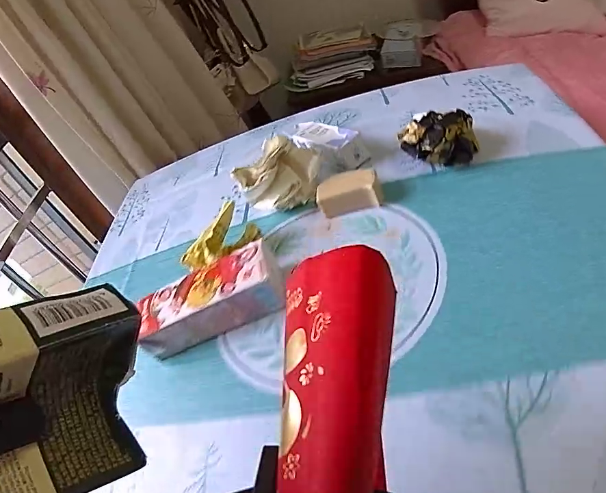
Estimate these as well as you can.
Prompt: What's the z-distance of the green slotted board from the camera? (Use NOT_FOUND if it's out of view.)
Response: NOT_FOUND

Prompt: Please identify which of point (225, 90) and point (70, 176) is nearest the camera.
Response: point (70, 176)

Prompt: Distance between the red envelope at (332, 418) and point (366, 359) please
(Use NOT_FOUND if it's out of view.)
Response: 1.6 centimeters

